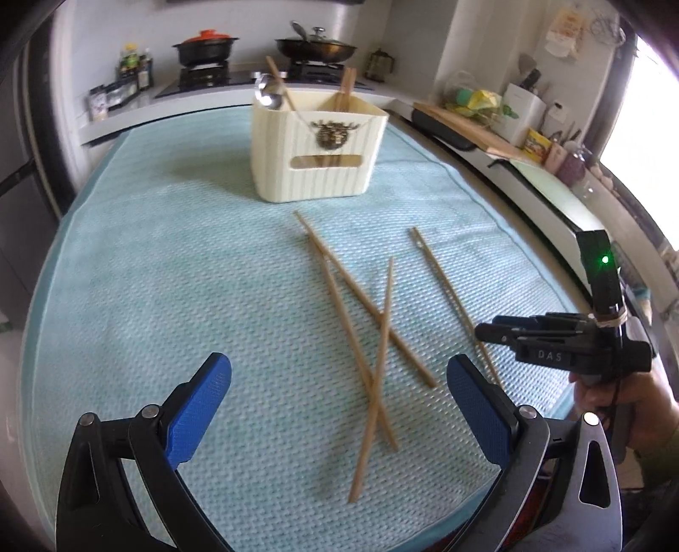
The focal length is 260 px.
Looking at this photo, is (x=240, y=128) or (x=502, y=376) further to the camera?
(x=240, y=128)

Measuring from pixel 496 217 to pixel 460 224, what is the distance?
12.7 centimetres

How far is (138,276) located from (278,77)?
0.317m

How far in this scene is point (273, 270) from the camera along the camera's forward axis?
10.23 inches

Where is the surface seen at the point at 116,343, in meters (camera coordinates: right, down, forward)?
(-0.206, 0.058, 0.174)

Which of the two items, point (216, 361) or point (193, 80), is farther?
point (193, 80)

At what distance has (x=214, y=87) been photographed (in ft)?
1.885

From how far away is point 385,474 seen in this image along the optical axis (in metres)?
0.153

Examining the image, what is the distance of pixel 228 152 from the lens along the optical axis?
40.9cm

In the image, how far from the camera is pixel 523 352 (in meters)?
0.157

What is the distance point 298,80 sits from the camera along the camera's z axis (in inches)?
28.01

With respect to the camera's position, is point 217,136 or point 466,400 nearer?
point 466,400

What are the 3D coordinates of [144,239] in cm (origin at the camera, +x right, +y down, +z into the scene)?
(-23.7, -5.2, 25.6)

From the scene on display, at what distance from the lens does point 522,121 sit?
0.674m

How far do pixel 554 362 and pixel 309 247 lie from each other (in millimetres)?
258

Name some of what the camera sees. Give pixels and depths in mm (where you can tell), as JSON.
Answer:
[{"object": "cutting board", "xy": [463, 123], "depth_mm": 598}, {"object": "red-lidded pot", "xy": [206, 45]}, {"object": "wok", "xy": [316, 49]}, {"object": "cream utensil holder", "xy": [316, 149], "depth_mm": 285}, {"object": "light blue mat", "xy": [170, 263], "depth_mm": 242}]

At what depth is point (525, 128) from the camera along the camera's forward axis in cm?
69.1

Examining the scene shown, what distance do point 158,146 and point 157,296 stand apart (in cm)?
41.6
